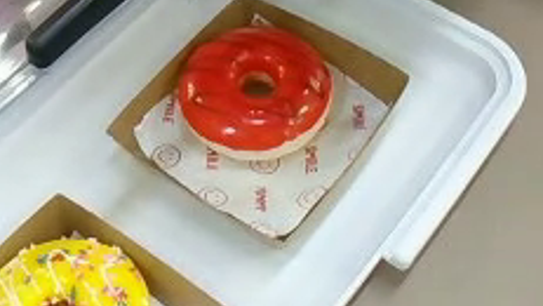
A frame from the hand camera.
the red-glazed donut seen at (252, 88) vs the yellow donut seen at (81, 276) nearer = yellow donut
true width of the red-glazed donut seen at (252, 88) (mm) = 91
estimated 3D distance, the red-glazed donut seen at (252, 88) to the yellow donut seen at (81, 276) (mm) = 159
